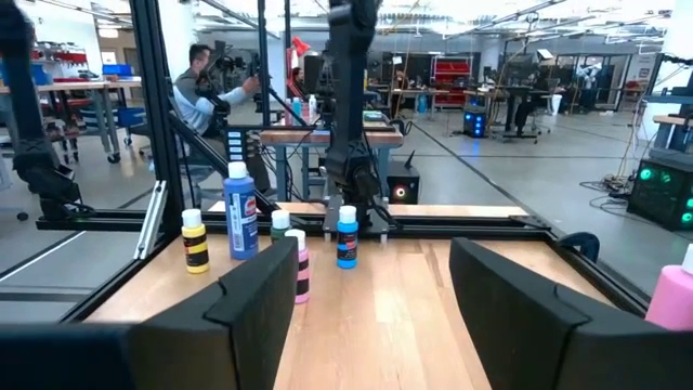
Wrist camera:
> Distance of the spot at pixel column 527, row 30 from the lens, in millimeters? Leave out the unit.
4992
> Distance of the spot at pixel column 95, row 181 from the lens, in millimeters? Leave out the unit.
3736
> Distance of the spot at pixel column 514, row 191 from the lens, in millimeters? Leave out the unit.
3603
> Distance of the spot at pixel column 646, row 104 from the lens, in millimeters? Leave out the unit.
3442
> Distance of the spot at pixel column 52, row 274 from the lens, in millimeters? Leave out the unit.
2085
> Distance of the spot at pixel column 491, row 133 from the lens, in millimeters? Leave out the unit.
6135
